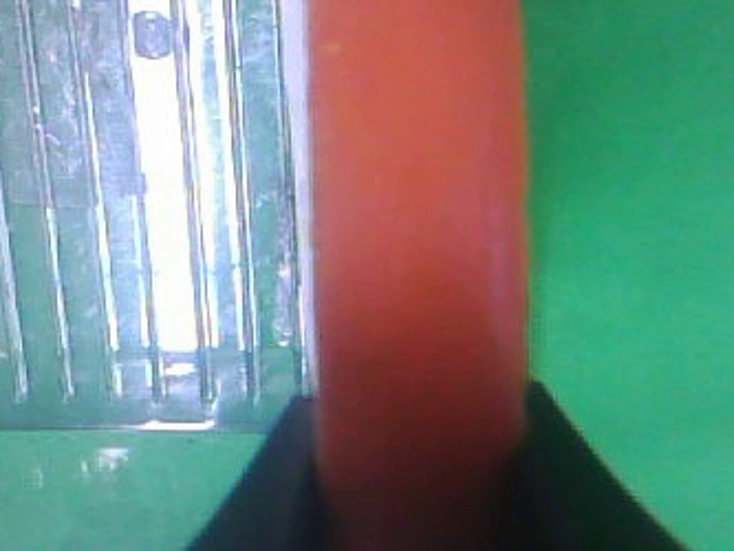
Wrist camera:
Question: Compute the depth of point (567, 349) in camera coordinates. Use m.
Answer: Maybe 0.249 m.

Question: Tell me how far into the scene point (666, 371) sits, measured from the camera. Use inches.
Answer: About 9.8 in from the camera.

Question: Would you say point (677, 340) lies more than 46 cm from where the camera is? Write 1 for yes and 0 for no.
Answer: 0

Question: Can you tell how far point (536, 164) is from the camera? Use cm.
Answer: Close to 23.3 cm.

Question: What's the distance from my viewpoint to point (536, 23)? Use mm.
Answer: Somewhere near 222 mm.

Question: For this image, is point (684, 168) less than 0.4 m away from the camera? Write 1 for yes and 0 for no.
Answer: 1

